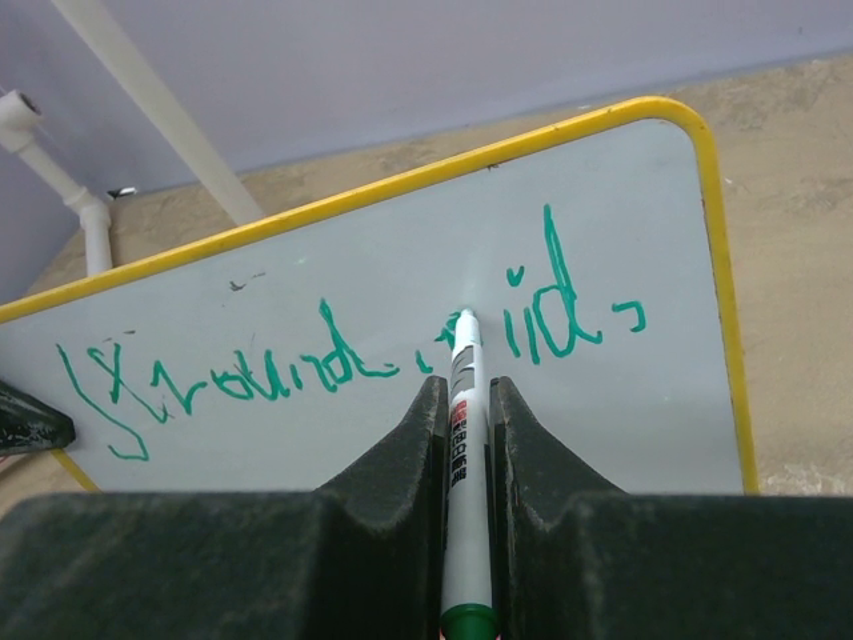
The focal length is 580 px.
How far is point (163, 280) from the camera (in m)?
0.213
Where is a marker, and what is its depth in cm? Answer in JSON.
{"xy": [468, 396], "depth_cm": 14.5}
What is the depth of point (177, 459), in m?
0.261
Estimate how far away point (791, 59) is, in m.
0.525
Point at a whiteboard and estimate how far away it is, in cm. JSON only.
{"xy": [232, 359], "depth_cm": 23.0}
